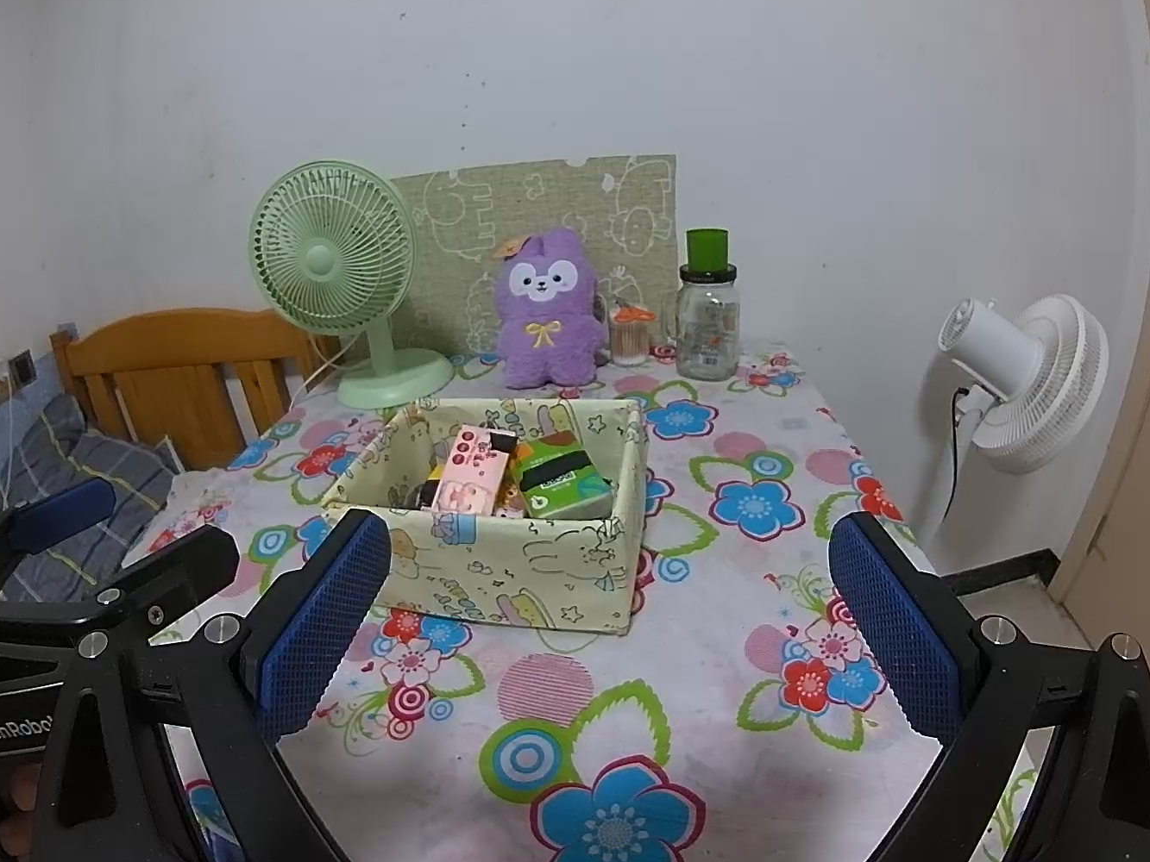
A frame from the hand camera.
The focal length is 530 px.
In a horizontally mirrored copy of this shot, the purple plush toy sits on which side of the green desk fan, right or left?

Left.

From which side should air be blown at the green desk fan to move it toward the photo's middle, right or left?

Left.

